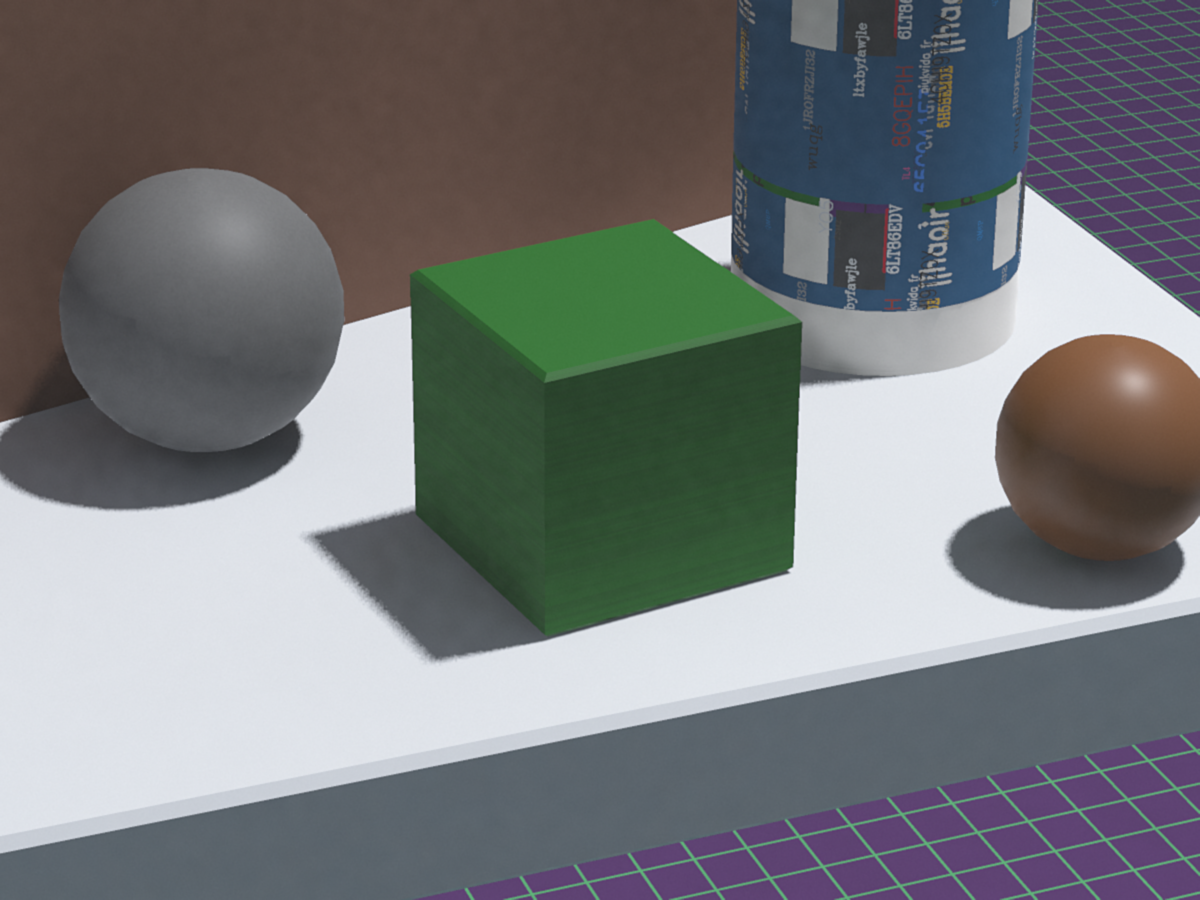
Prompt: please estimate depth for the ball near (1103, 447)
Response: About 592 mm

Prompt: For the surface at (1048, 870) and the surface at (42, 175), which is farther from the camera?
Response: The surface at (1048, 870)

Prompt: I'm trying to tell which is farther from the camera, the surface at (405, 365) or the surface at (594, 319).
Response: The surface at (405, 365)

Prompt: I'd like to know the distance between the cube near (605, 423) and the ball near (1103, 447).
Response: About 92 mm

